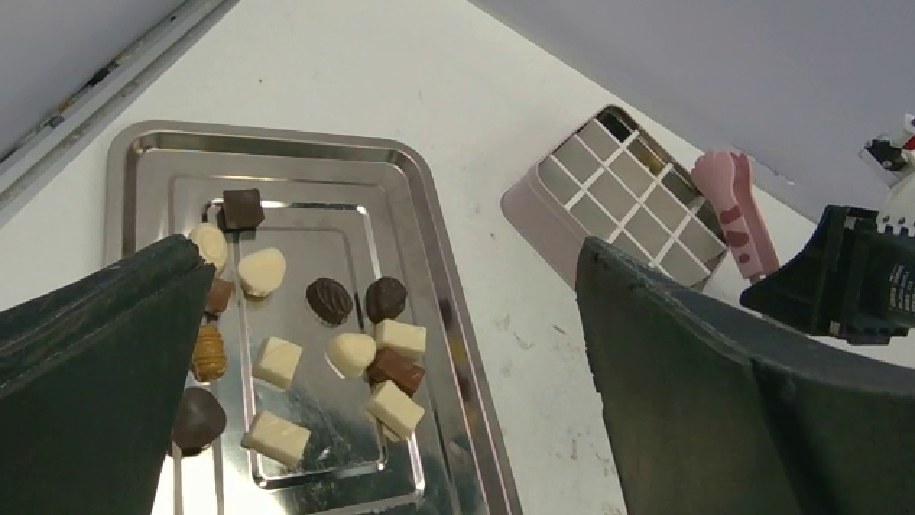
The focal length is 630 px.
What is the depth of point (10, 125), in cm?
45.0
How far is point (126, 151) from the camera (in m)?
0.450
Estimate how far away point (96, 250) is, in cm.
41.3
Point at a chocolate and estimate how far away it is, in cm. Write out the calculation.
Pixel: (330, 301)
Edge pixels: (312, 282), (347, 317)
Apparent span = sqrt((347 - 312)^2 + (317 - 282)^2) = 49 px
Actual span ≈ 3.5 cm
Depth = focal length * actual span / apparent span = 630 * 3.5 / 49 = 45.0 cm
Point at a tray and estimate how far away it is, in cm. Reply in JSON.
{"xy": [347, 188], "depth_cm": 52.0}
